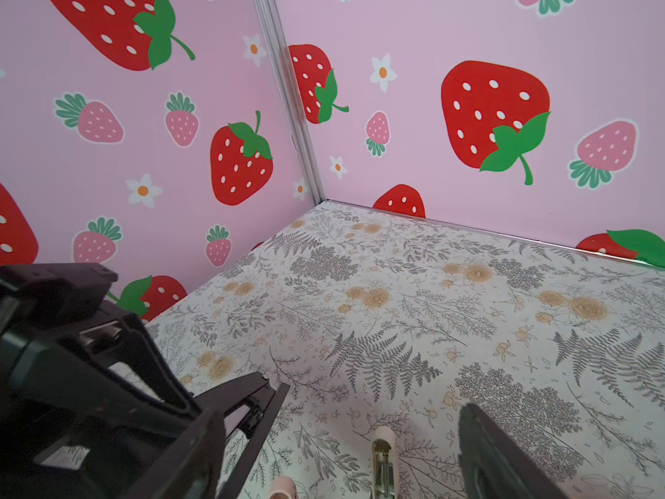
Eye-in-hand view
[request] How far into the scene is point (266, 9), counting from the camera? Tell me briefly.
[reply] Approximately 27.9 inches.
[request] In this picture, how far from the camera is point (331, 108)? Tell me briefly.
[reply] About 29.7 inches.
[request] What's the range from the camera to point (85, 394)? Answer in a sentence.
[reply] Its depth is about 5.2 inches.
[request] Verify: point (537, 335) has smaller depth from the camera than point (112, 402). Answer yes or no.
[reply] No
[request] how much further is point (144, 285) than point (599, 165) from the cam
Tell me briefly.
[reply] About 9.1 inches further away.
